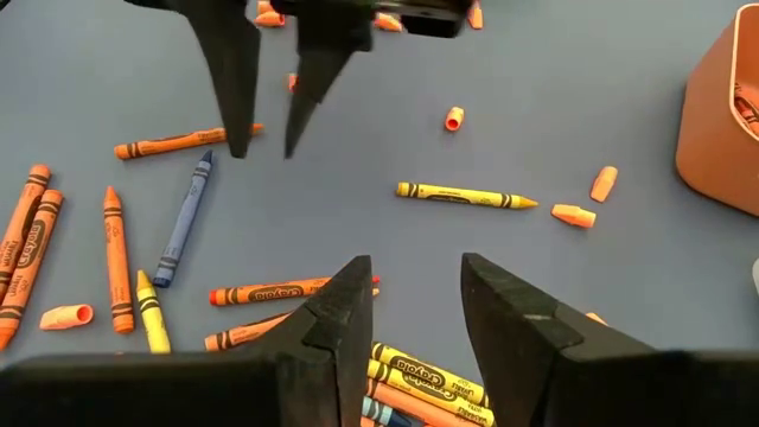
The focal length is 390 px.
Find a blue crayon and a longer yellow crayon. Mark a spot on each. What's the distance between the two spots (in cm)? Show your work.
Blue crayon: at (172, 254), depth ~ 21.2 cm
Longer yellow crayon: at (428, 191), depth ~ 24.7 cm
Difference across the image ~ 15.0 cm
Depth difference = 24.7 - 21.2 = 3.5 cm
Straight-line distance = sqrt(difference across the image**2 + depth difference**2) = sqrt(15.0**2 + 3.5**2) = 15.4 cm
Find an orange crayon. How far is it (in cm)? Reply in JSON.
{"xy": [43, 223], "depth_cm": 21.5}
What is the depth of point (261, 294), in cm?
20.7
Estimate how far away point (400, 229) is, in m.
0.238
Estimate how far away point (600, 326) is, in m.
0.065
